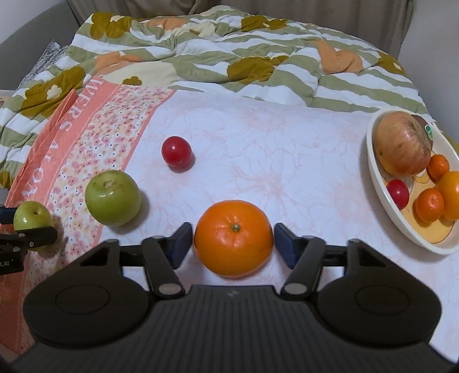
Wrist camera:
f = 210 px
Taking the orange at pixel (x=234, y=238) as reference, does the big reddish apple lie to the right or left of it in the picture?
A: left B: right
B
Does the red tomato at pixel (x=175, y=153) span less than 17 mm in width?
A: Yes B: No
B
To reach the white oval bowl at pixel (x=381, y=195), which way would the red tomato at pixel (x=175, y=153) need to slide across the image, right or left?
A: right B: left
A
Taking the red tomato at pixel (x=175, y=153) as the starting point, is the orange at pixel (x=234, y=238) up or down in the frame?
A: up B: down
B
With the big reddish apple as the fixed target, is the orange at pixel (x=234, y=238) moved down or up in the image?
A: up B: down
A
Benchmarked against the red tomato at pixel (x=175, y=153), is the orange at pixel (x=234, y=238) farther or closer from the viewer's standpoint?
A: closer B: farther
A
